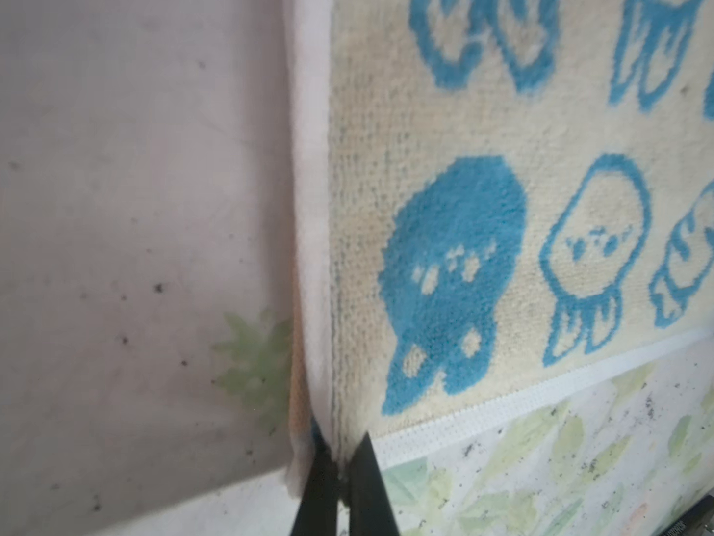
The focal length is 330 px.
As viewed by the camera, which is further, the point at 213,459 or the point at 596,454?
the point at 596,454

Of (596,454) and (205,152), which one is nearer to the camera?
(205,152)

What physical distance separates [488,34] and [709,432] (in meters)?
0.409

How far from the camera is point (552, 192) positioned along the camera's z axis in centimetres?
9.6

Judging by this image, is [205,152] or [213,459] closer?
[205,152]

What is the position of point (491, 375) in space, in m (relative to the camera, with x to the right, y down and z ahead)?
(0.047, 0.036, 0.120)

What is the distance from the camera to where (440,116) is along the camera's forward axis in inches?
2.86

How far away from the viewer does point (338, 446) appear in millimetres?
88

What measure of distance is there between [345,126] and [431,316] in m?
0.054

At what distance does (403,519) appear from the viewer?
13.1 centimetres

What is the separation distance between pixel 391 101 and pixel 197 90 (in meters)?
0.036

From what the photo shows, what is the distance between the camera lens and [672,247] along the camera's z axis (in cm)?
14.1

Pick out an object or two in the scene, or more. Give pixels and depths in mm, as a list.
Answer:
- towel (496, 226): 91 mm

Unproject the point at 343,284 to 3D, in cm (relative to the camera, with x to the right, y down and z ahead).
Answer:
(-0.3, 0.4, 8.1)

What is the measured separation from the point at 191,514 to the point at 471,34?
126 mm

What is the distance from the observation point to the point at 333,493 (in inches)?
2.82

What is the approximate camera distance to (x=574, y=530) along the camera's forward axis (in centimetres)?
22.9

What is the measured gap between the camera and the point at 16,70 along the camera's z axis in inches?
1.81
